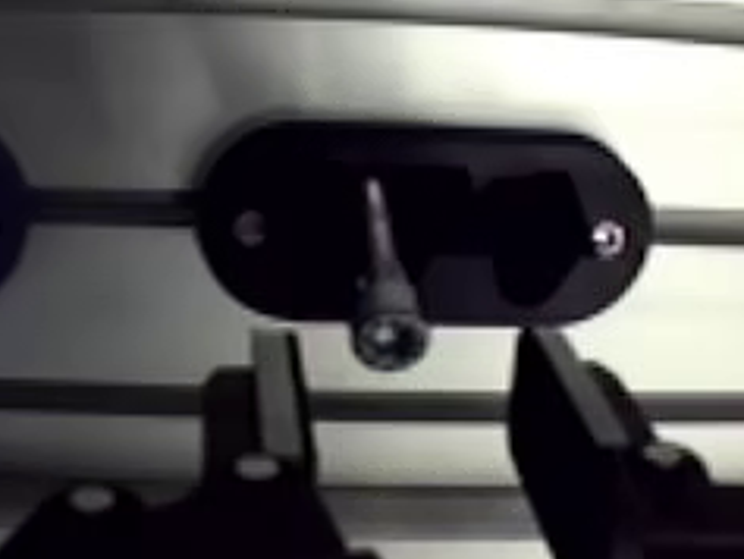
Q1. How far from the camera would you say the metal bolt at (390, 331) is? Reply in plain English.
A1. Measured from the camera, the metal bolt at (390, 331) is 0.228 m away.

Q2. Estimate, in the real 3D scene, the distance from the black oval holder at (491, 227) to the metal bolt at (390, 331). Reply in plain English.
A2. The black oval holder at (491, 227) and the metal bolt at (390, 331) are 0.051 m apart.

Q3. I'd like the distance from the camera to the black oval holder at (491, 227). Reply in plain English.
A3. The black oval holder at (491, 227) lies at roughly 0.264 m from the camera.

